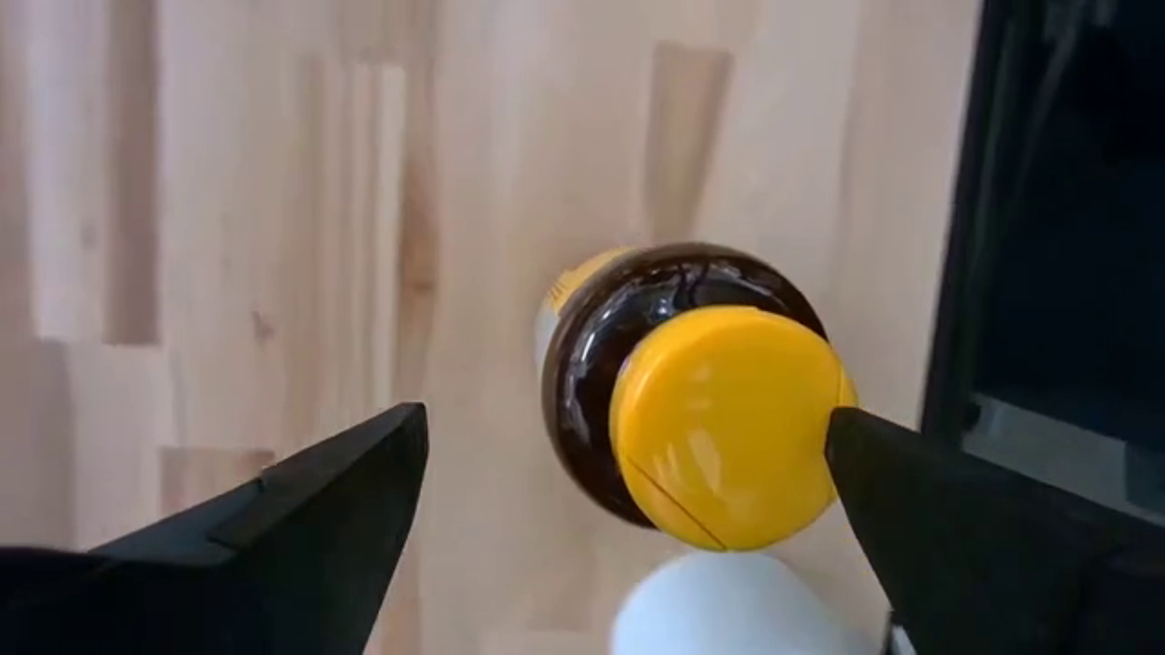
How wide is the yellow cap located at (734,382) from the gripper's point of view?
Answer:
Somewhere near 4.0 cm.
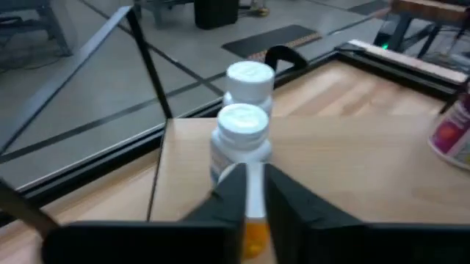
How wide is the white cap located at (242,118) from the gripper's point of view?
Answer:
Somewhere near 3.9 cm.
